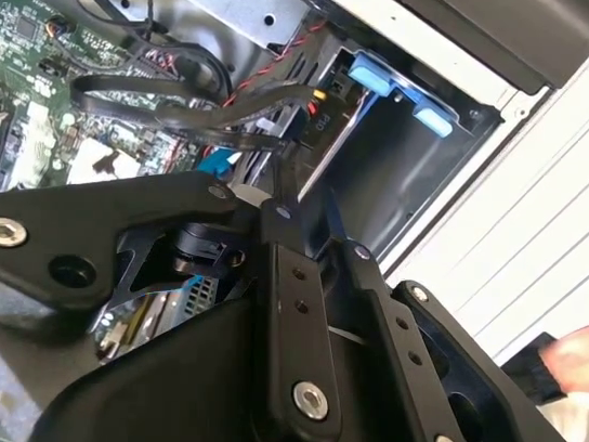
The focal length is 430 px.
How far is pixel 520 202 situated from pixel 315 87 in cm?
26.6

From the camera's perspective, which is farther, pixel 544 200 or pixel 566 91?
pixel 544 200

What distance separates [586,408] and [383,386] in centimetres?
82.9

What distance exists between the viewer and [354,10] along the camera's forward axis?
0.143m

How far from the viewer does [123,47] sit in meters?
0.292

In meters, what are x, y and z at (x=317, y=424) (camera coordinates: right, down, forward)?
(0.003, 0.030, 0.065)

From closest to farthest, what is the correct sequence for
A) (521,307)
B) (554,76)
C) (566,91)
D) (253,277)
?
1. (253,277)
2. (554,76)
3. (566,91)
4. (521,307)

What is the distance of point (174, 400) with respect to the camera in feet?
0.211

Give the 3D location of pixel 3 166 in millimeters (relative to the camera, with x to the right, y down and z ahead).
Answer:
(-230, -43, 329)

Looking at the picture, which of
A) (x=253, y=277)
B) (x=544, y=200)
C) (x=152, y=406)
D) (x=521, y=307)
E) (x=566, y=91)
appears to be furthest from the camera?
(x=521, y=307)

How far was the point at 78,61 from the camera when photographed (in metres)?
0.287

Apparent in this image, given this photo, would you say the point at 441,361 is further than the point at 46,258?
Yes

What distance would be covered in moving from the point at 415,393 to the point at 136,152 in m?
0.296

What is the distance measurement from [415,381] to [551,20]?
13.6 cm

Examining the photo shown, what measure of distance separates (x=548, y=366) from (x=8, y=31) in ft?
2.334

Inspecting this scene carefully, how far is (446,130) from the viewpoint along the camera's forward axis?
0.563 ft

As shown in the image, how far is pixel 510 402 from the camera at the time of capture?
91 mm

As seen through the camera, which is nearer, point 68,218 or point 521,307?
point 68,218

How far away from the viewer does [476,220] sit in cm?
37.3

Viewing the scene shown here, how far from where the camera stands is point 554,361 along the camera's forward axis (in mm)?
597

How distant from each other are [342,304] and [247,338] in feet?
0.122

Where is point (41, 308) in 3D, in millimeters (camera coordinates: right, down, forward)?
(-37, 13, 62)

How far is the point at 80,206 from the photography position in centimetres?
8.0
